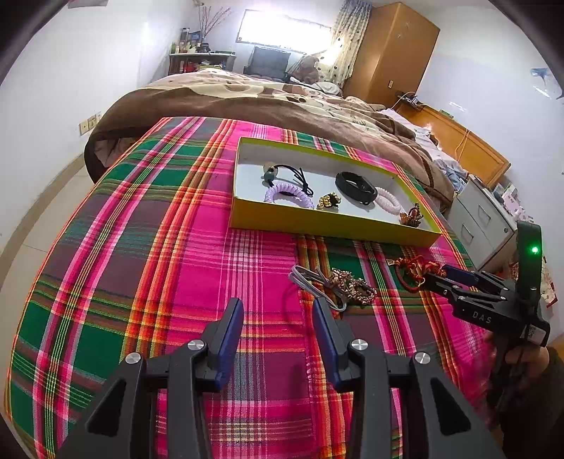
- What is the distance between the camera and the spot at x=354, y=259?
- Roughly 8.3 in.
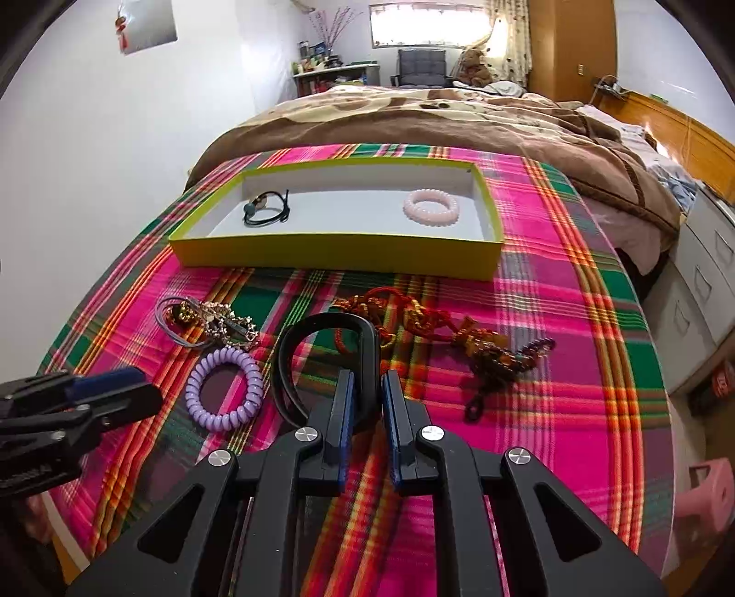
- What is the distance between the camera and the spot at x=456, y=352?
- Roughly 5.9 in.
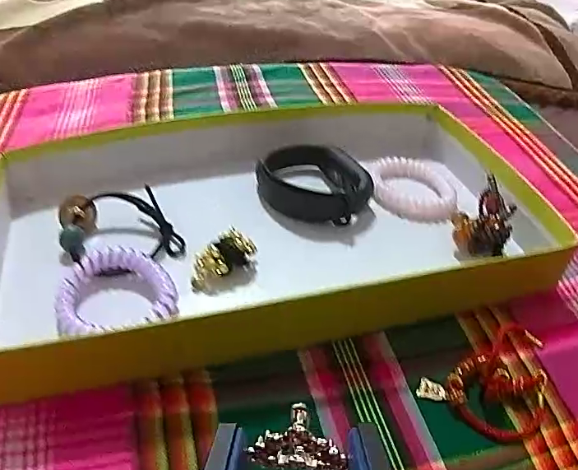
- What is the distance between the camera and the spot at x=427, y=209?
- Roughly 10.7 in.
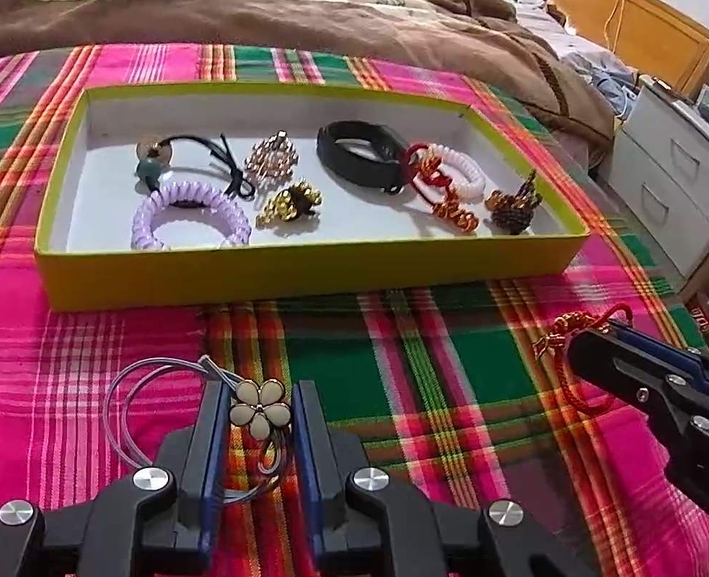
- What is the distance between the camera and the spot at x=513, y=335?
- Roughly 8.3 in.
